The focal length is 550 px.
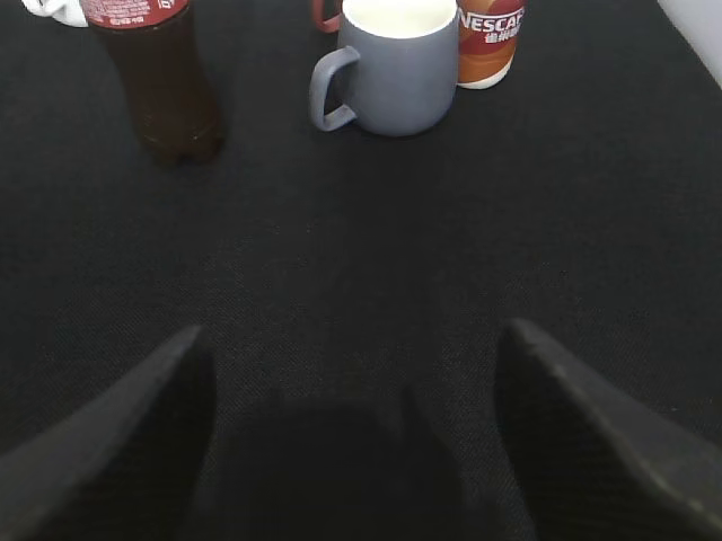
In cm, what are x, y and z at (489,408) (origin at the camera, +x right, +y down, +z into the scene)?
(6.3, 8.0, 27.9)

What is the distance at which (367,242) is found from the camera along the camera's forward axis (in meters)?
0.34

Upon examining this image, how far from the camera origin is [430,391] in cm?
28.5

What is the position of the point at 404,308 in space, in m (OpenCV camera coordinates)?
(0.023, 0.033, 0.313)

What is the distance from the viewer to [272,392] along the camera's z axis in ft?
0.94

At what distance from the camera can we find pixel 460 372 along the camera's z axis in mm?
291

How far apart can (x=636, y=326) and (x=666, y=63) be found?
9.57 inches

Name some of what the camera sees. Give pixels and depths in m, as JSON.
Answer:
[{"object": "orange can", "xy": [490, 44], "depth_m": 0.400}]

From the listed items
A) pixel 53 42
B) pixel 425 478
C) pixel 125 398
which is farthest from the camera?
pixel 53 42

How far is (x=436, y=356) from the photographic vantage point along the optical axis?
0.30 meters

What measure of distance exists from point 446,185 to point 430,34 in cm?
9.4

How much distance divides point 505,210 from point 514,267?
4.4 centimetres

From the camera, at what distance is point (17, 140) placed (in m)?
0.40

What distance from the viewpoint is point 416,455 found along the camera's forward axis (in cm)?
26.7

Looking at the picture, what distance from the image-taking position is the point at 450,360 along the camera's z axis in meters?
0.29

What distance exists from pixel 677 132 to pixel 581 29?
130 millimetres

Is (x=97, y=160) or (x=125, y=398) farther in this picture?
(x=97, y=160)

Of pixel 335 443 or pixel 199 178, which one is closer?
pixel 335 443
